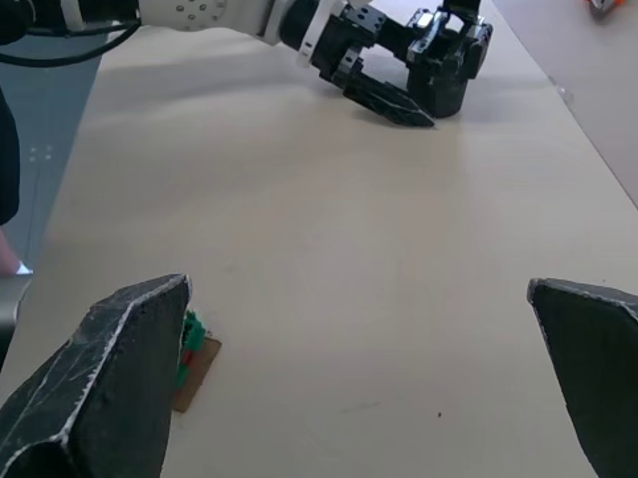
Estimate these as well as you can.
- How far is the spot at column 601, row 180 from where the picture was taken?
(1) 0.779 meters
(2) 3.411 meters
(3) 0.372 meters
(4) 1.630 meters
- 3
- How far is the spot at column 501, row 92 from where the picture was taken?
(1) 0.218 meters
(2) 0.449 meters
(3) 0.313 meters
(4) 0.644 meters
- 2
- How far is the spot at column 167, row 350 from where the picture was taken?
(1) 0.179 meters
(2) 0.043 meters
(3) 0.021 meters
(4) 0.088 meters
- 4
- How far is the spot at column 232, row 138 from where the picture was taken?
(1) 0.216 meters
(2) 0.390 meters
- 2
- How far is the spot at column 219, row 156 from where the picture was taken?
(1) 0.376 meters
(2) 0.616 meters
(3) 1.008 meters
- 1
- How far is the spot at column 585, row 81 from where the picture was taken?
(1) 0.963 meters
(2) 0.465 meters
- 2
